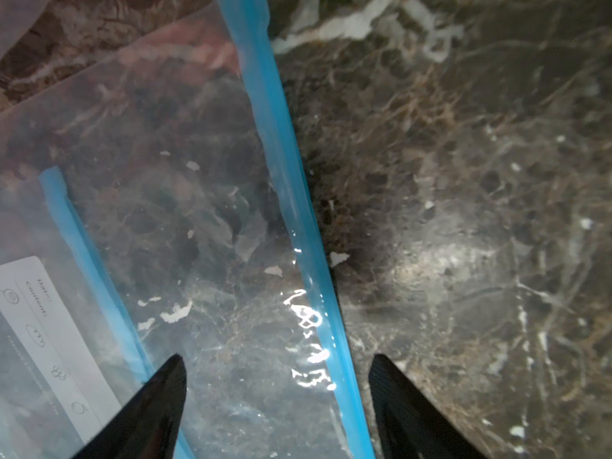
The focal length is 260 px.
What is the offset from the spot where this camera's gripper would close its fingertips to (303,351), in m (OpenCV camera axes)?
(0.010, 0.007, 0.032)

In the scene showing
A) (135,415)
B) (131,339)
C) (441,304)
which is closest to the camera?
(135,415)

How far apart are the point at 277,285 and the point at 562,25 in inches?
4.85

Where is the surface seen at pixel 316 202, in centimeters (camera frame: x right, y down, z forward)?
(0.4, -1.0, 10.4)

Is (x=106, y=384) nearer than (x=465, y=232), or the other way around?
(x=465, y=232)

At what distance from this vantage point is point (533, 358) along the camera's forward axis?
0.118m

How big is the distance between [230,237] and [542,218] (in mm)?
117

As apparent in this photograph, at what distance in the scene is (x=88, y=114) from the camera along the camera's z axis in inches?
3.87

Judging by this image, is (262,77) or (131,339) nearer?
(262,77)

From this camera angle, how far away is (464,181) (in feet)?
0.322

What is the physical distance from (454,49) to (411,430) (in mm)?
105

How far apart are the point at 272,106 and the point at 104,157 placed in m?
0.079

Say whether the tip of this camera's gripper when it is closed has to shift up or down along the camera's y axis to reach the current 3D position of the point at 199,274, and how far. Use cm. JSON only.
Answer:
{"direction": "up", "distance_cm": 2.8}

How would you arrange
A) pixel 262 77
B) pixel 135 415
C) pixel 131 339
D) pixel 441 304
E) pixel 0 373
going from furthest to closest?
pixel 0 373 > pixel 131 339 > pixel 441 304 > pixel 262 77 > pixel 135 415

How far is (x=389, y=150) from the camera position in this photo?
9.6 centimetres

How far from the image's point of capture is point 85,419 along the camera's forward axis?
0.161 m

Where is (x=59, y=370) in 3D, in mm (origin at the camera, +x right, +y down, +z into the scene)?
(-158, 85, 149)

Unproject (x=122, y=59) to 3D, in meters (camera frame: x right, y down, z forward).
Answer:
(-0.072, -0.063, 0.091)

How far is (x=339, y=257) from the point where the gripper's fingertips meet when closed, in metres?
0.047

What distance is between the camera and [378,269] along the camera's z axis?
11.1cm

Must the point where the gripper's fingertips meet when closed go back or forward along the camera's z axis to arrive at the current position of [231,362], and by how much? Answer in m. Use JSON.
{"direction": "forward", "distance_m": 0.038}

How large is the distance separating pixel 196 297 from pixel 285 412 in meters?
0.077

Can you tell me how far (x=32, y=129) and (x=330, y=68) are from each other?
134 mm

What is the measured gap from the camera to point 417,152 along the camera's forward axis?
96 millimetres

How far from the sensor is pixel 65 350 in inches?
5.62

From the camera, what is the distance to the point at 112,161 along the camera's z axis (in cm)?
10.4

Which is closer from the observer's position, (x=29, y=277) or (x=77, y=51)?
(x=77, y=51)
